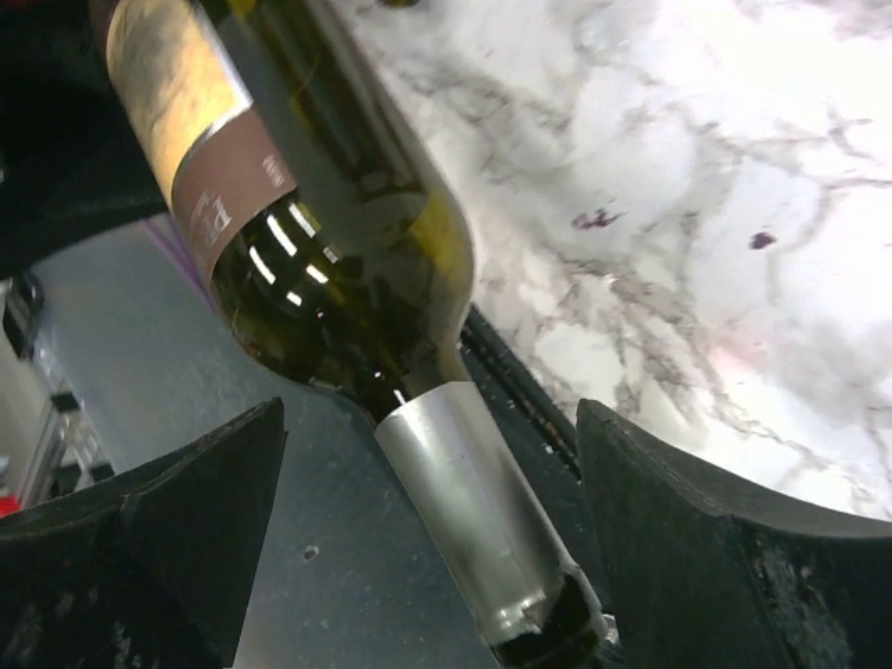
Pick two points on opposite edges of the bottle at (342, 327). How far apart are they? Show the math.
Physical span ≈ 6.1 cm
Edge pixels: (268, 366), (471, 261)
Span in pixels = √((471 - 268)² + (366 - 261)²) = 229 px
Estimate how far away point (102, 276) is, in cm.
62.6
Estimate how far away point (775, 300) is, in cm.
25.7
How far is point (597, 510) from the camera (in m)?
0.12
